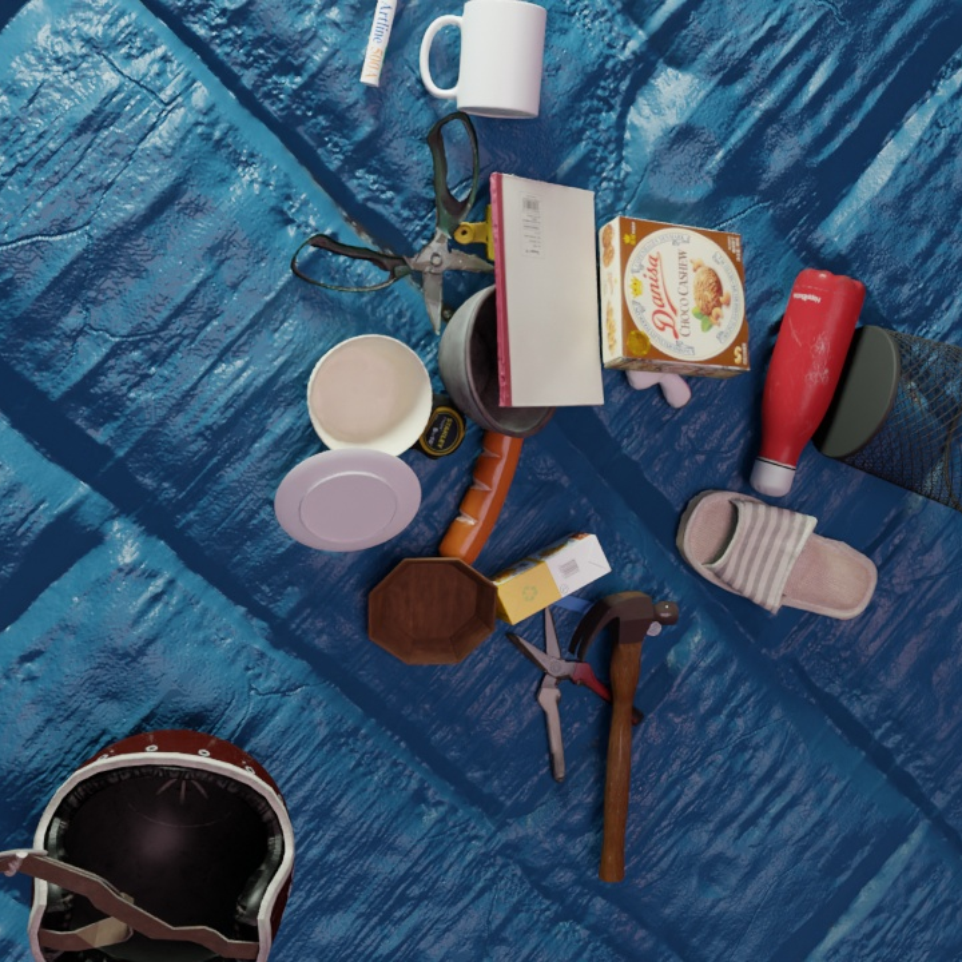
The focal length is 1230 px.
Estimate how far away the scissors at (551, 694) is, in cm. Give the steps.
Opposite edges: (511, 632), (561, 781)
Physical size across the view: about 16.6 cm
Apparent size = sqrt((561 - 511)^2 + (781 - 632)^2) = 157 px
Distance = focal length * physical size / apparent size = 1230 * 16.6 / 157 = 130.1 cm
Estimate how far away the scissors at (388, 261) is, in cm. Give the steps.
Opposite edges: (294, 276), (469, 116)
Physical size across the view: about 21.6 cm
Apparent size = sqrt((469 - 294)^2 + (276 - 116)^2) = 237 px
Distance = focal length * physical size / apparent size = 1230 * 21.6 / 237 = 112.1 cm
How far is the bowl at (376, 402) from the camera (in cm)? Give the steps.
Opposite edges: (306, 394), (432, 394)
Physical size across the view: about 11.5 cm
Apparent size = 432 - 306 = 126 px
Distance = focal length * physical size / apparent size = 1230 * 11.5 / 126 = 112.3 cm
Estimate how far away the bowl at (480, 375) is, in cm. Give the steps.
Opposite edges: (461, 304), (528, 437)
Physical size across the view: about 13.9 cm
Apparent size = sqrt((528 - 461)^2 + (437 - 304)^2) = 149 px
Distance = focal length * physical size / apparent size = 1230 * 13.9 / 149 = 114.7 cm
